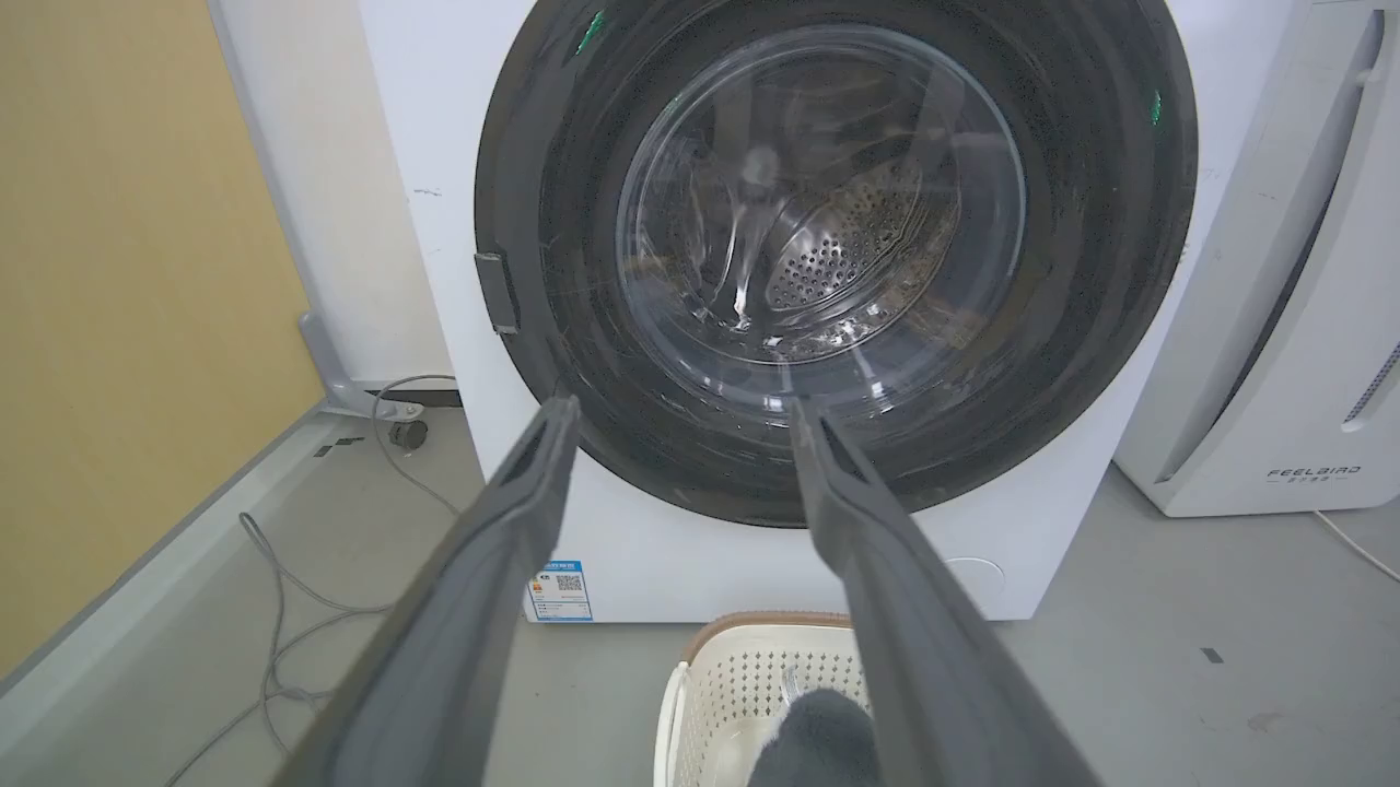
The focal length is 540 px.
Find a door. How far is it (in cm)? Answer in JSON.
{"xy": [1093, 274], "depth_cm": 36.7}
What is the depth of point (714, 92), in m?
0.358
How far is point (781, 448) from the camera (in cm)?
46.9
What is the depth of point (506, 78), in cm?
32.1
